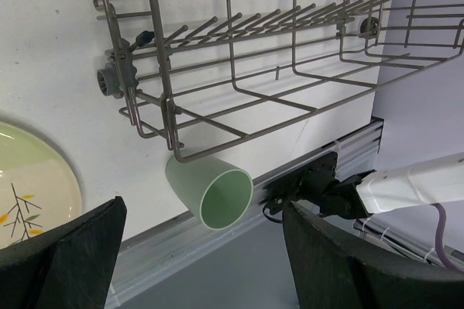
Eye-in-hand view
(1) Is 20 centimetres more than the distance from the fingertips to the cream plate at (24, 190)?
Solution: no
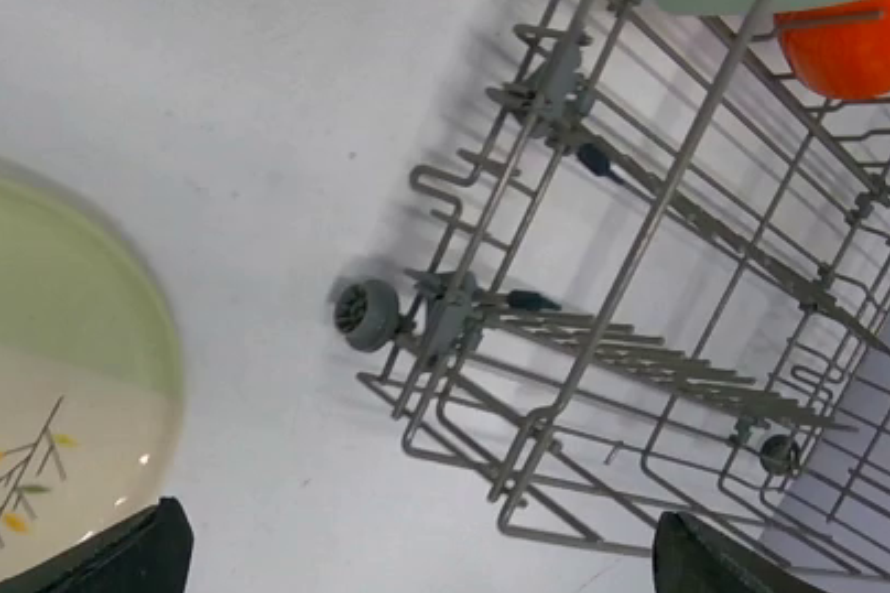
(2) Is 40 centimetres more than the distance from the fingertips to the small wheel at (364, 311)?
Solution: yes
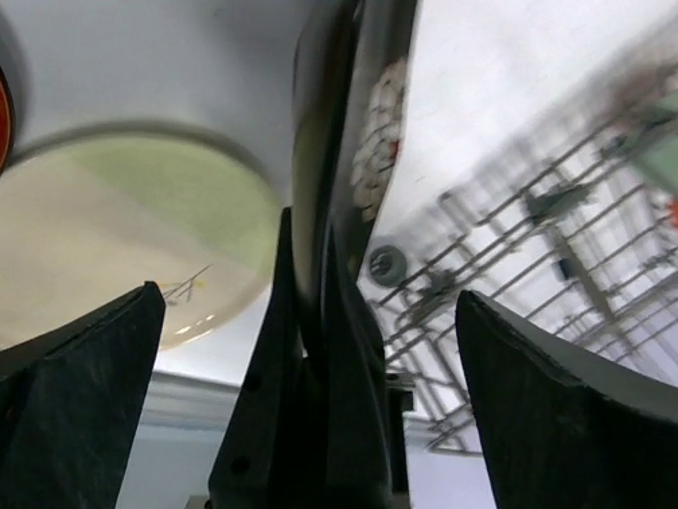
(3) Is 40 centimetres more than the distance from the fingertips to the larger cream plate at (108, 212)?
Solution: yes
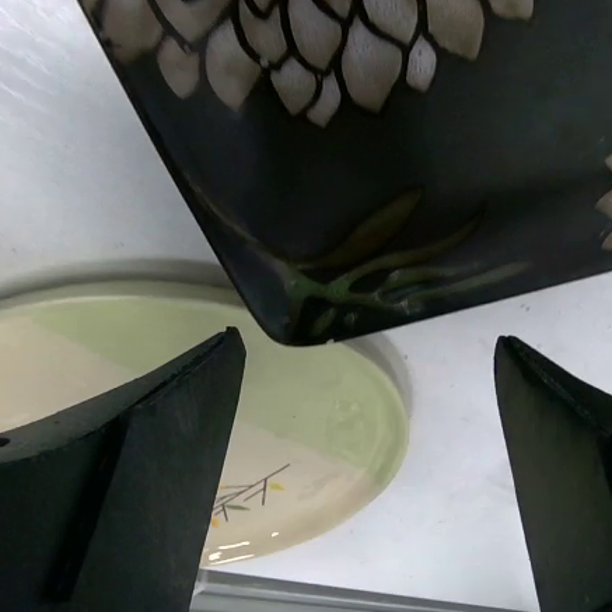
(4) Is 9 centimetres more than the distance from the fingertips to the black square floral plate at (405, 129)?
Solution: yes
